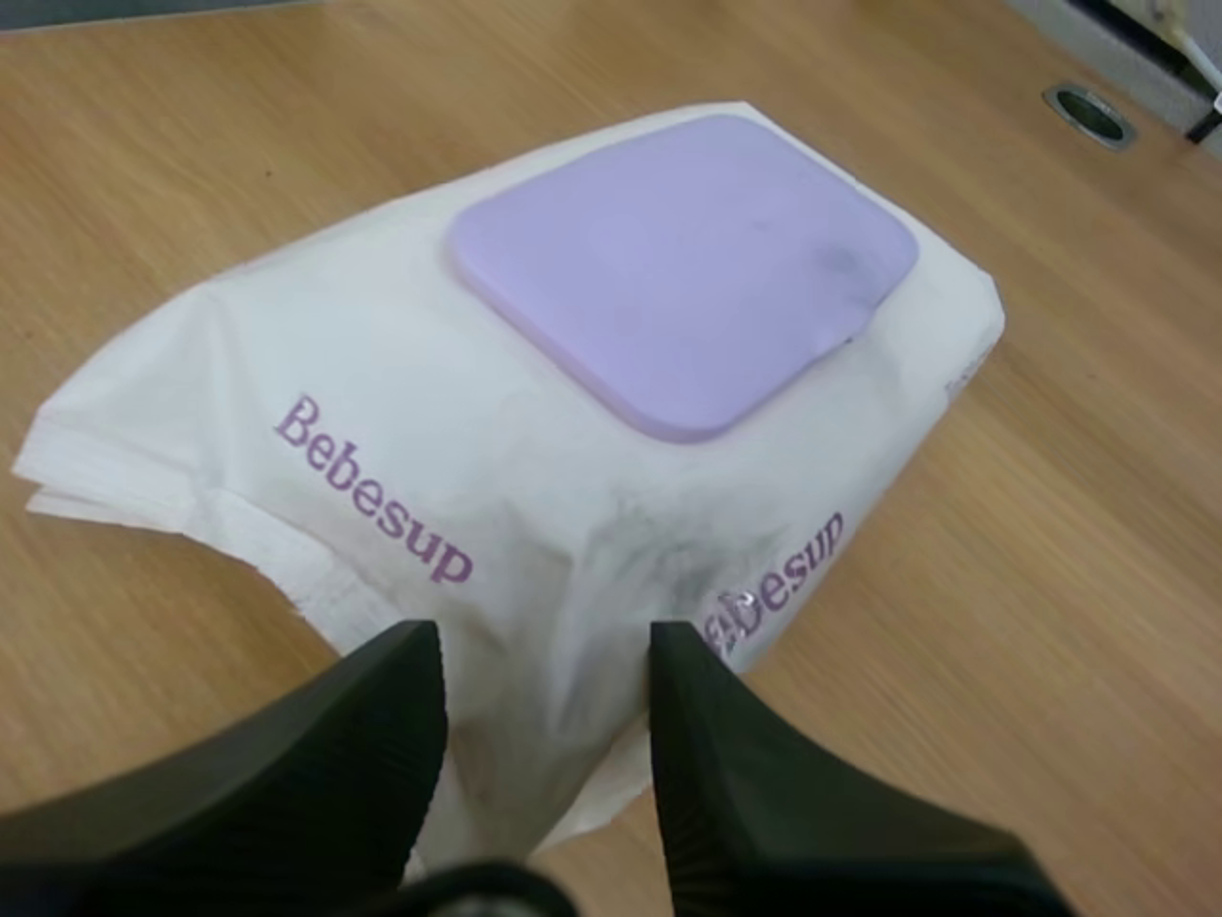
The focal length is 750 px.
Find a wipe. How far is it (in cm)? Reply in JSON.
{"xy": [329, 415], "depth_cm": 12.5}
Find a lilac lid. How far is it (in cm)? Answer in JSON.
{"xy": [684, 266], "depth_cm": 14.8}
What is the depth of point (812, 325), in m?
0.152
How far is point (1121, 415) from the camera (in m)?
0.313
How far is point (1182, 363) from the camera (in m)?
0.356
